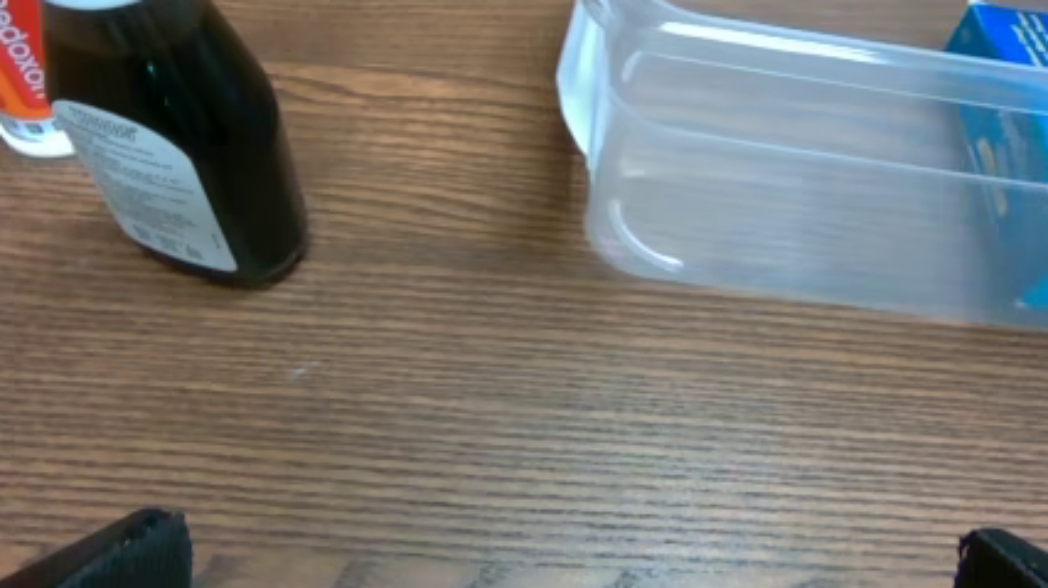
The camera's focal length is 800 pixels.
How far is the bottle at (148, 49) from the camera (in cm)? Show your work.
Physical size ≈ 4.0 cm
Edge pixels: (53, 99), (219, 14)
Apparent size = √((219 - 53)² + (99 - 14)²) = 186 px
Depth = focal length × physical size / apparent size = 800 × 4.0 / 186 = 17.2 cm
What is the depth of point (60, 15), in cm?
15.0
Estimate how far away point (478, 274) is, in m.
0.231
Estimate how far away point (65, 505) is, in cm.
18.5
